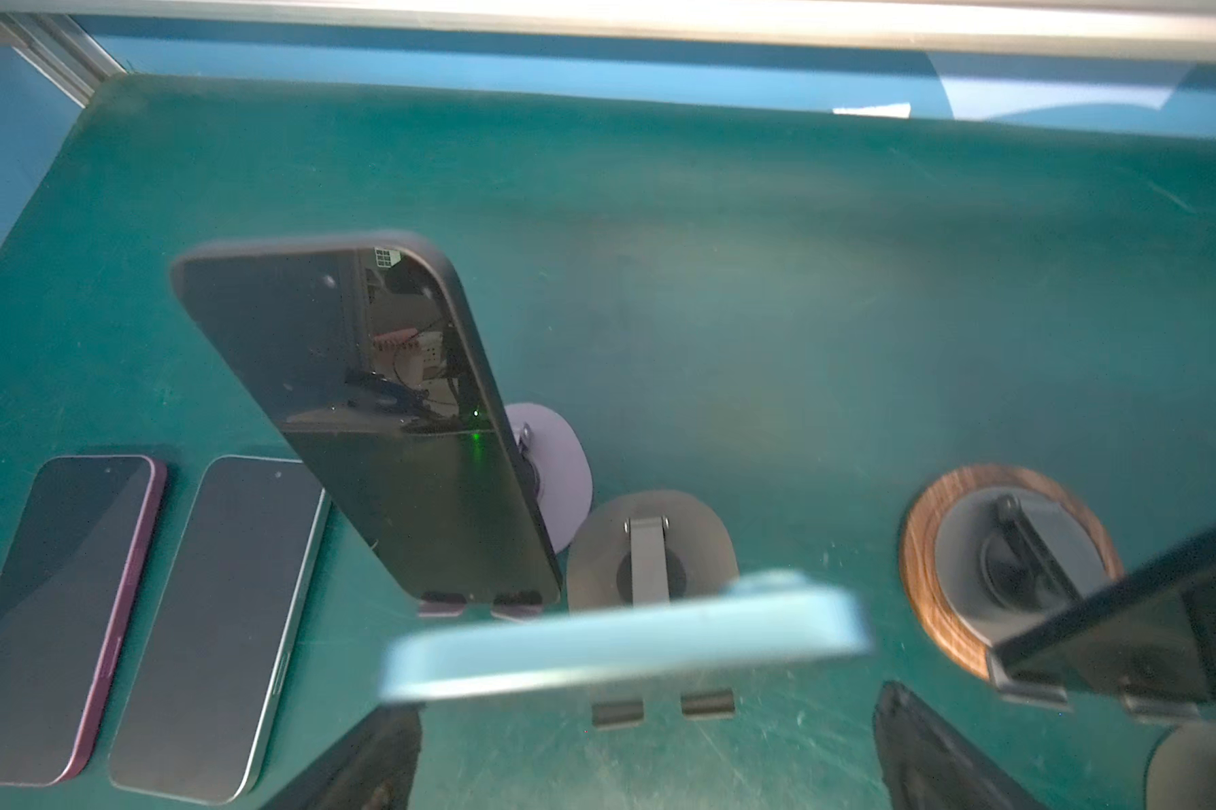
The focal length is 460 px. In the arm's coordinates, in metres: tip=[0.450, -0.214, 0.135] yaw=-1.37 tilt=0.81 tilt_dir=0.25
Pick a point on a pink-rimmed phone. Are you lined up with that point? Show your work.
Pink-rimmed phone: pixel (120, 491)
Where the gripper would land if it went straight down: (652, 658)
Offset right in the image ≈ -0.285 m
Offset up in the image ≈ 0.078 m
Image right, in the arm's axes = (cos(yaw), sin(yaw)) = (cos(-1.37), sin(-1.37)) = (0.199, -0.980)
Image up, in the arm's axes = (-sin(yaw), cos(yaw)) = (0.980, 0.199)
Move = offset right * image right + offset up * image up = -0.285 * (0.199, -0.980) + 0.078 * (0.980, 0.199) = (0.020, 0.295) m
Goal = tip + move = (0.450, -0.214) + (0.020, 0.295) = (0.470, 0.081) m
Distance to move = sqrt(0.020^2 + 0.295^2) = 0.296 m
Lined up (within 0.02 m)? 0.296 >= 0.02, so no
